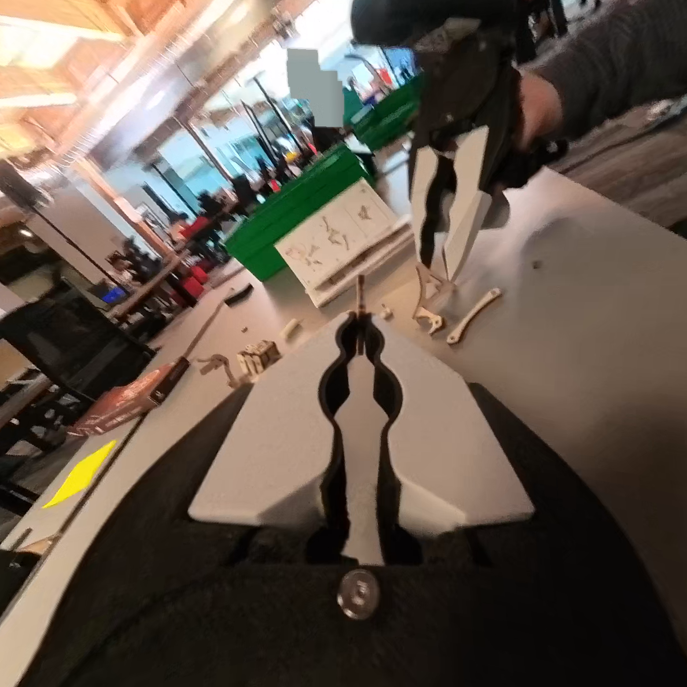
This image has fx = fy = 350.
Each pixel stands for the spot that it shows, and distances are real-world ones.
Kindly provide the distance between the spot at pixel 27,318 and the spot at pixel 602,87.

Approx. 231.2 cm

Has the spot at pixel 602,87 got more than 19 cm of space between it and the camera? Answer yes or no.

Yes

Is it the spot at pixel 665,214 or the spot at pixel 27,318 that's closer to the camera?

The spot at pixel 665,214

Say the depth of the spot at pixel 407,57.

Approx. 383.7 cm

